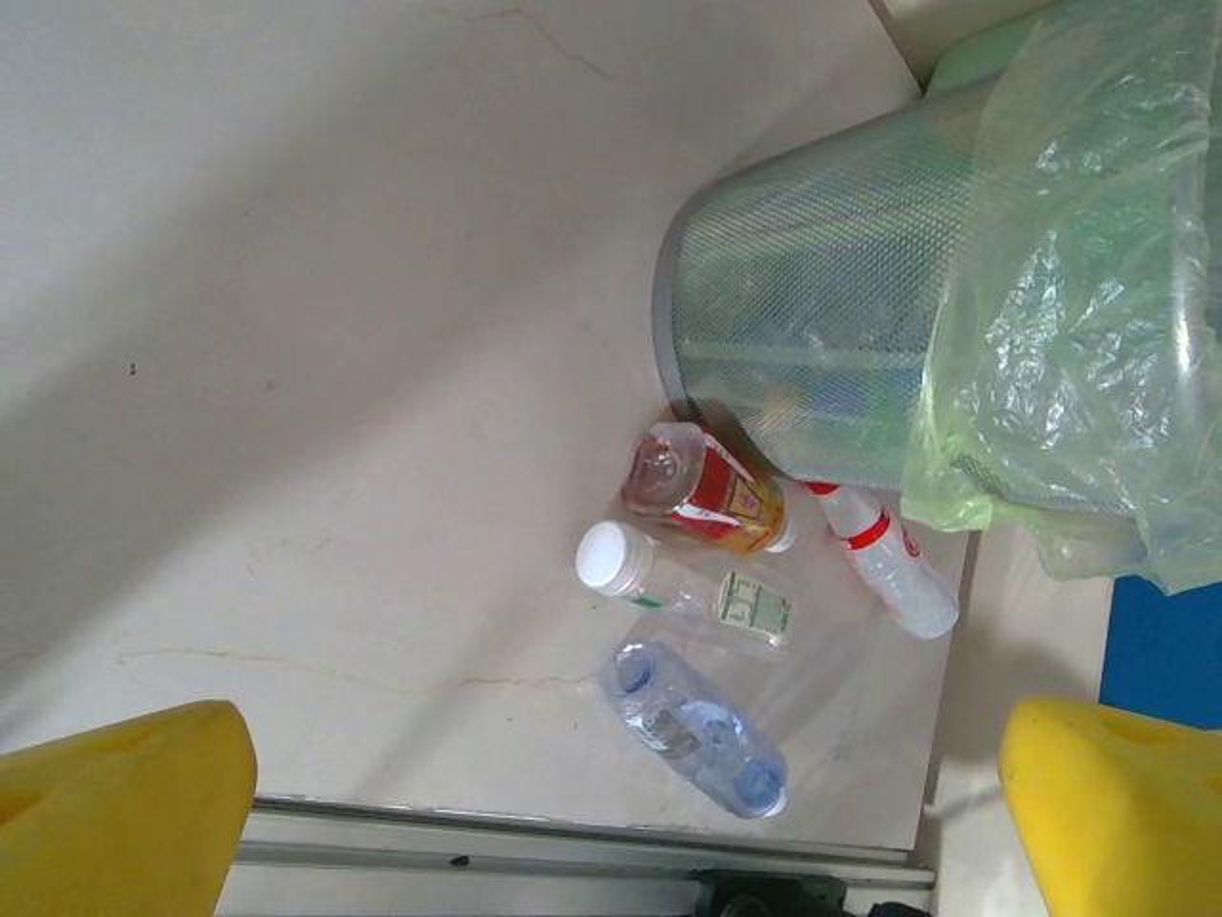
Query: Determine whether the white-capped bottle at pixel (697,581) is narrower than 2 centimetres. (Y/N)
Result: N
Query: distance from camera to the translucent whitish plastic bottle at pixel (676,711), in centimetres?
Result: About 43.4 centimetres.
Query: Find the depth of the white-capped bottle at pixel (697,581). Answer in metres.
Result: Somewhere near 0.437 metres.
